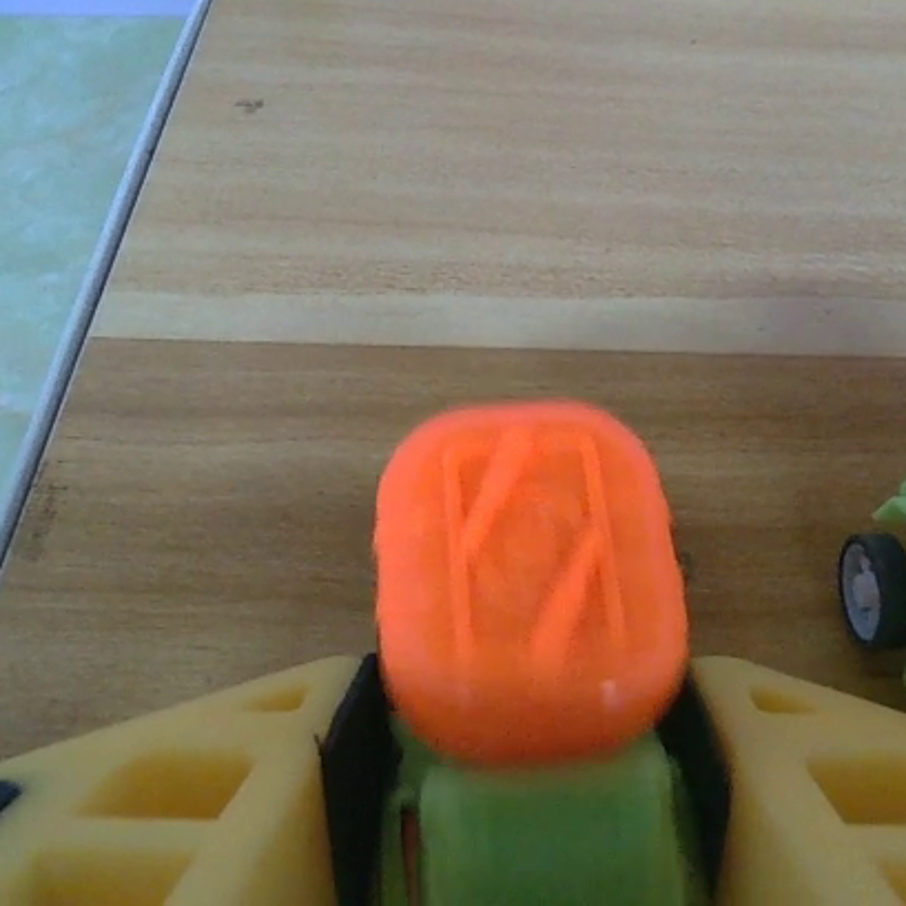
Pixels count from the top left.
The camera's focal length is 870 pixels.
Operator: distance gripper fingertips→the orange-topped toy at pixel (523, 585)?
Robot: roughly 3.1 centimeters
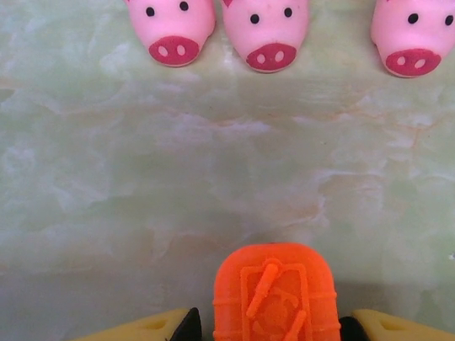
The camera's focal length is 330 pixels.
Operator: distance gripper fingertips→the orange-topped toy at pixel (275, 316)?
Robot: roughly 3.4 centimeters
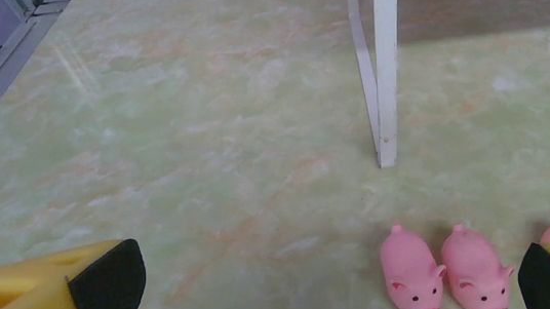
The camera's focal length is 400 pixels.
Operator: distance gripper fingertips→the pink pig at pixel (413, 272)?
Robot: roughly 14.3 centimeters
